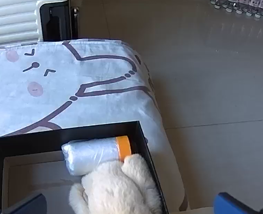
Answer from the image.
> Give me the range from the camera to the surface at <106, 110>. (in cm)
44.5
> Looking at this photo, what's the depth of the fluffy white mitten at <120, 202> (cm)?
25.5
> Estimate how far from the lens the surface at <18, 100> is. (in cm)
45.1
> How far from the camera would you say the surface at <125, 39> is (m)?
0.961
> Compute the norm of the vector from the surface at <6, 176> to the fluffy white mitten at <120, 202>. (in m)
0.177
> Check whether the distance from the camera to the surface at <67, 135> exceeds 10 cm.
Yep.
